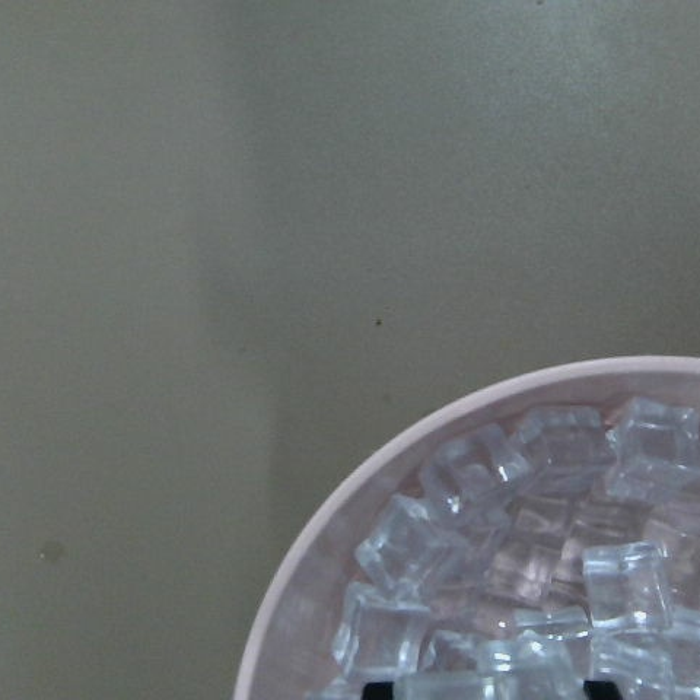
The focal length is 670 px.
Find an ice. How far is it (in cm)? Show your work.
Position in the image: (626, 579)
Endpoints: (621, 545), (632, 627)
Apparent size = √((632 - 621)² + (627 - 545)²) = 83 px
Real size ≈ 2.4 cm
Depth = focal length × real size / apparent size = 670 × 2.4 / 83 = 19.4 cm
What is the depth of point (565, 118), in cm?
24.6
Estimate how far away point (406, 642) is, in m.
0.199
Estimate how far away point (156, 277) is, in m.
0.266
